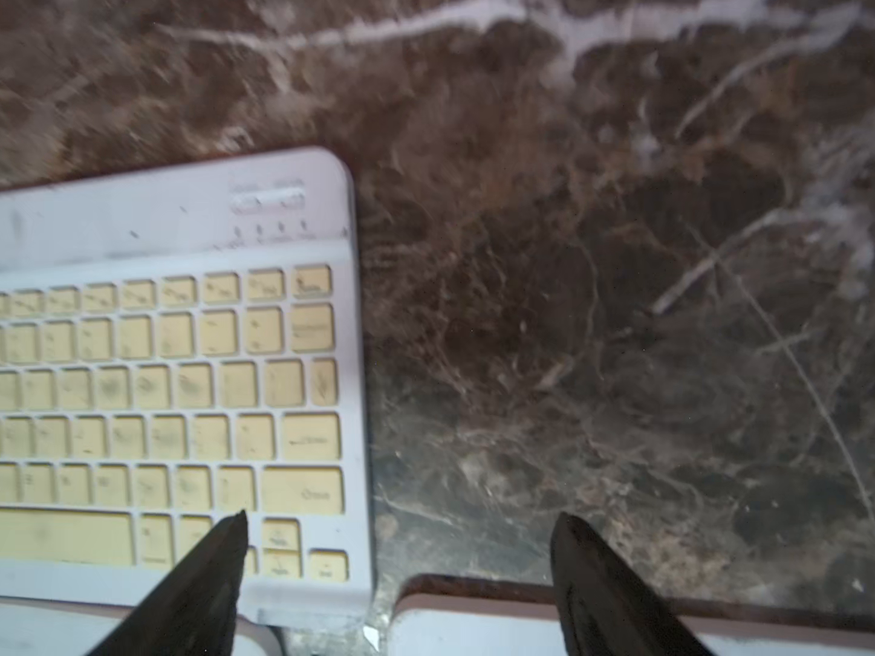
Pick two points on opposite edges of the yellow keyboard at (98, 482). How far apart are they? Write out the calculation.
True span ≈ 11.8 cm
Opposite edges: (88, 261), (104, 602)
Span in pixels = √((104 - 88)² + (602 - 261)²) = 341 px
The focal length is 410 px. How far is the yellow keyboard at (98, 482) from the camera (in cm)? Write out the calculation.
Distance = focal length × true span / span in pixels = 410 × 11.8 / 341 = 14.2 cm
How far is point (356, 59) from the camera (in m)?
0.136
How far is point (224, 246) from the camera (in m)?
0.139
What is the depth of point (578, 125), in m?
0.123
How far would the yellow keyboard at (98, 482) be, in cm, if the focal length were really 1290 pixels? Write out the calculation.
Distance = focal length × true span / span in pixels = 1290 × 11.8 / 341 = 44.6 cm
